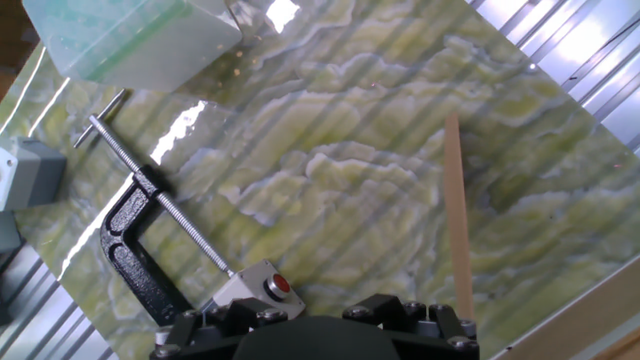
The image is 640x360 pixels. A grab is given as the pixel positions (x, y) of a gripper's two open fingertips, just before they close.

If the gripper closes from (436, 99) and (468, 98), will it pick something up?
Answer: No

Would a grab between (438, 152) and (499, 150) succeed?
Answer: No

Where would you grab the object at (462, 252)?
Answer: [[442, 198], [477, 196]]

